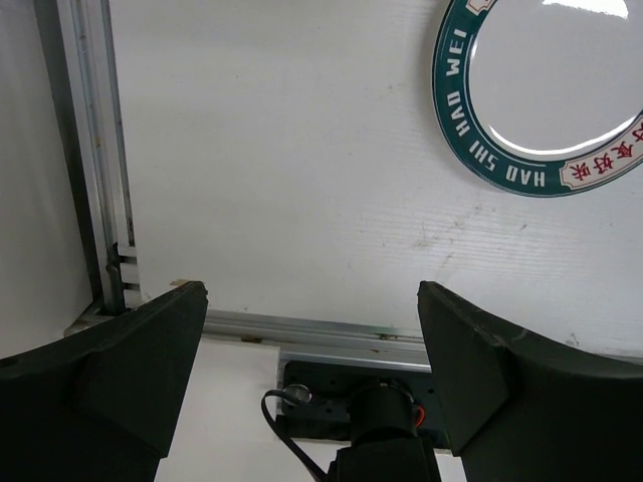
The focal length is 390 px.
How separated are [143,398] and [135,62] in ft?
0.863

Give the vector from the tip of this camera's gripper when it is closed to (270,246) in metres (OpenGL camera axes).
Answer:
(-0.040, 0.016, -0.189)

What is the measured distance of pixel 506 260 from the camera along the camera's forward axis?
33.8 centimetres

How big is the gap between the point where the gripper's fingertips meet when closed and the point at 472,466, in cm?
7.8

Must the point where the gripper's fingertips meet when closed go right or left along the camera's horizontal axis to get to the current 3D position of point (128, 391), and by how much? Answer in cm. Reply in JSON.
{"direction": "left", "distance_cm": 4.1}

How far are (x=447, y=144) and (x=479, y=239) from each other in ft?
0.287

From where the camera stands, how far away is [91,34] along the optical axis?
28.0 centimetres

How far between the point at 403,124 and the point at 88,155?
0.265m

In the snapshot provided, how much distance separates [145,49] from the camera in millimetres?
275

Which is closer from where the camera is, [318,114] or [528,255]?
[318,114]

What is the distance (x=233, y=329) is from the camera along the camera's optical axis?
1.244ft

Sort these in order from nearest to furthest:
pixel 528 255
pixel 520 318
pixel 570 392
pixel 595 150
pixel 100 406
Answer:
1. pixel 570 392
2. pixel 100 406
3. pixel 595 150
4. pixel 528 255
5. pixel 520 318

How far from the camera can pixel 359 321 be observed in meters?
0.370

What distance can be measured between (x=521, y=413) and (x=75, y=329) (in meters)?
0.428

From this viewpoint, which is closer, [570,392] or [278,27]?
[570,392]

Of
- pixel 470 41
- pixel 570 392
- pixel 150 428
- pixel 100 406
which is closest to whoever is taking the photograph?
pixel 570 392

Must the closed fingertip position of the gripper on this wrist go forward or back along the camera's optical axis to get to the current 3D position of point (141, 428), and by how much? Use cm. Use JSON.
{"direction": "back", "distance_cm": 5.1}

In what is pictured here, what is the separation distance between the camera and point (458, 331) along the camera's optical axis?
0.341ft

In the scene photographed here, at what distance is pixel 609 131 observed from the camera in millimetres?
280

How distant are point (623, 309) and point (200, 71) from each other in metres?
0.415

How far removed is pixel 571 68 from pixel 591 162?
69 millimetres

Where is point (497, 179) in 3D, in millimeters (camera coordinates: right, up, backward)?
(126, 49, -285)

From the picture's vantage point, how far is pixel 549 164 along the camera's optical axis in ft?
0.948

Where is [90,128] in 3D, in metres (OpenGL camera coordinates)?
(-0.193, 0.098, -0.322)

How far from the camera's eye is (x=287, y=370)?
39.5cm

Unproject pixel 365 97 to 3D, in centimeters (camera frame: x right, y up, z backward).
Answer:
(3.0, 10.8, -28.5)

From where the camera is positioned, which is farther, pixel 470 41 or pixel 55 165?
pixel 55 165
